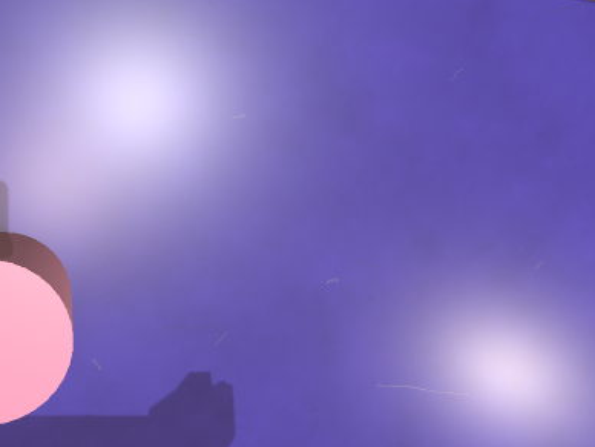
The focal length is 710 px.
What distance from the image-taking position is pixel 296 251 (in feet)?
1.105

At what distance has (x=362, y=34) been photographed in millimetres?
336

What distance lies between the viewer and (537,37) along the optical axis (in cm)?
36.5

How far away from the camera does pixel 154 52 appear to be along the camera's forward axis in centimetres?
30.7

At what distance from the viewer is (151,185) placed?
312mm

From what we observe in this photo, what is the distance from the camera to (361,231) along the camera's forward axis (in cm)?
34.6

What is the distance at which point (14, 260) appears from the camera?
23.1 cm

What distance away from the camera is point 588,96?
0.378 metres

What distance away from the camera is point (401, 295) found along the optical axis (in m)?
0.357
